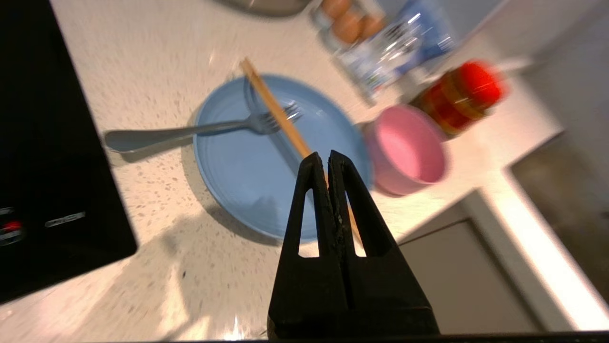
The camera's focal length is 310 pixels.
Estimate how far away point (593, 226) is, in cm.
76.3
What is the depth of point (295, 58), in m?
0.450
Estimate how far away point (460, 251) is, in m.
0.574
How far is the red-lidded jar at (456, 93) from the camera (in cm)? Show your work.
Real span: about 8.1 cm
Edge pixels: (442, 75), (478, 120)
Span in the image = sqrt((478 - 442)^2 + (120 - 75)^2) = 58 px
Depth = focal length * real span / span in the image = 310 * 8.1 / 58 = 43.3 cm
